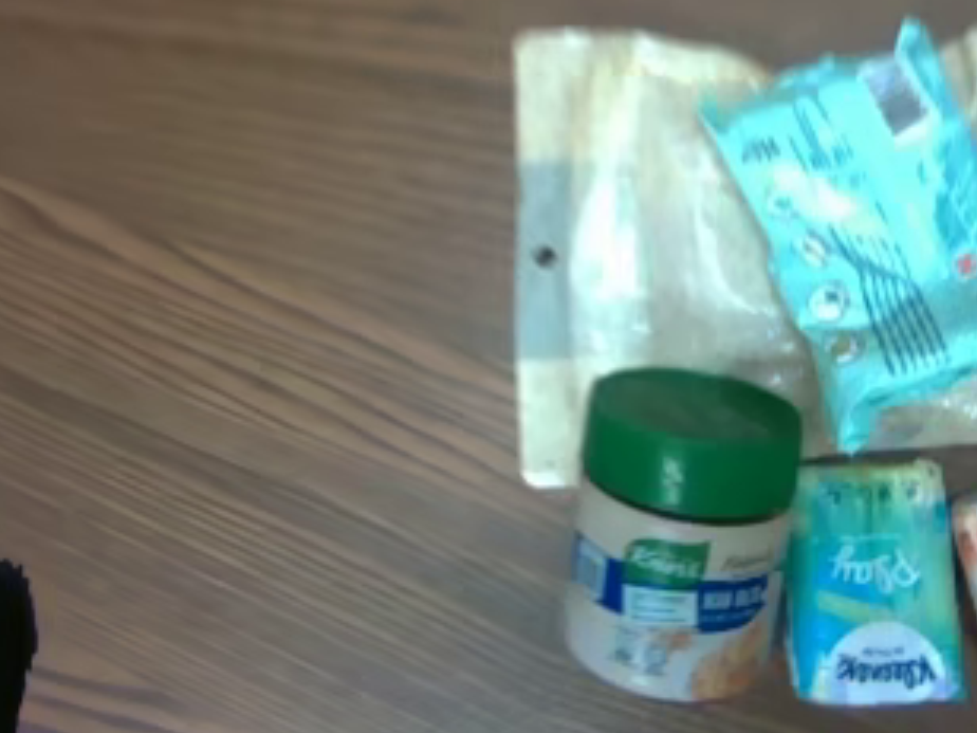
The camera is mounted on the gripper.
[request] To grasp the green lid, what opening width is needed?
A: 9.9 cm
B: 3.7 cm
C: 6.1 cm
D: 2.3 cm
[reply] C
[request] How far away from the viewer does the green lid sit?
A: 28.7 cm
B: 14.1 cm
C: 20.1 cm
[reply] A
